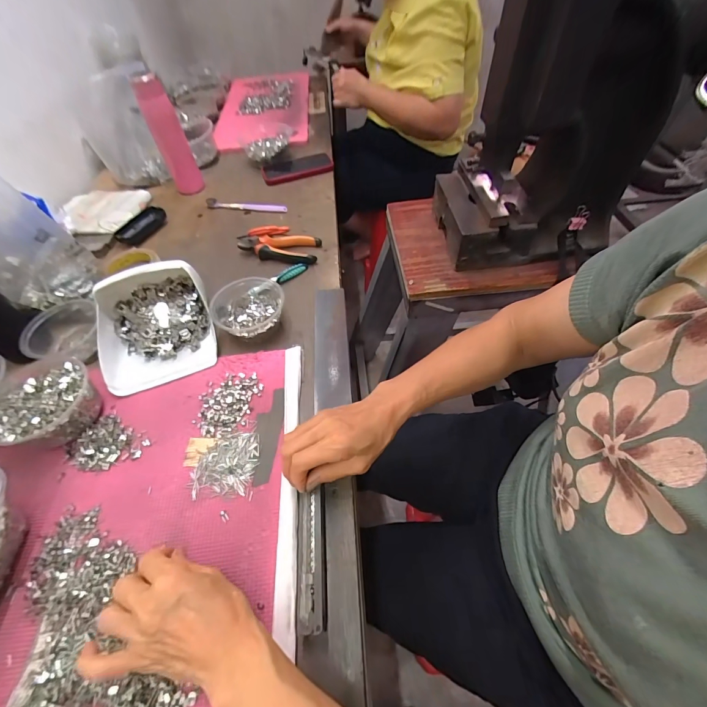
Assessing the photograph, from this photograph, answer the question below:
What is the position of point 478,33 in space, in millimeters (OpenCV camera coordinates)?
(290, -743, 792)

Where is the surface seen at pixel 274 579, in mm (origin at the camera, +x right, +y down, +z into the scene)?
(-77, 219, 331)

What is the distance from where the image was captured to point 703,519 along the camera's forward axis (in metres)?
0.19

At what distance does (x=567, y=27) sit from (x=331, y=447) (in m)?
0.53

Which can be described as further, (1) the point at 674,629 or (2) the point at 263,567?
(2) the point at 263,567

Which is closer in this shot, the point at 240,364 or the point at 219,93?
the point at 240,364

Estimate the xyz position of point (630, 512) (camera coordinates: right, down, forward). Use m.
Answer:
(0.200, 0.115, 0.247)

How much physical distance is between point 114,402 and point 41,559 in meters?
0.18

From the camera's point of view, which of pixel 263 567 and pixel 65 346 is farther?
pixel 65 346

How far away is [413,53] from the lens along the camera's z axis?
2.782 feet

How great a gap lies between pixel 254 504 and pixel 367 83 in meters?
1.07

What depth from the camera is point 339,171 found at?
1.05 m

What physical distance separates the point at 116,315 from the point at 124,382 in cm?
12.6

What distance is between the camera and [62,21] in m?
0.84

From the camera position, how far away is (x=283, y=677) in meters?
0.24

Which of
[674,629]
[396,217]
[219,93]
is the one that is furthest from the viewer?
[219,93]

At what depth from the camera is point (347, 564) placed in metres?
0.34

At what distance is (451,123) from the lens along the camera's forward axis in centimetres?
92.1

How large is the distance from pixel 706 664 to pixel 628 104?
614mm

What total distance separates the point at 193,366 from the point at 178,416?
7.7 cm

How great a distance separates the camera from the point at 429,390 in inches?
14.92

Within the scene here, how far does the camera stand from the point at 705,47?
1.439ft

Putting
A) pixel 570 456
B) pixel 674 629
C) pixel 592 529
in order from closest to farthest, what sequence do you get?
1. pixel 674 629
2. pixel 592 529
3. pixel 570 456
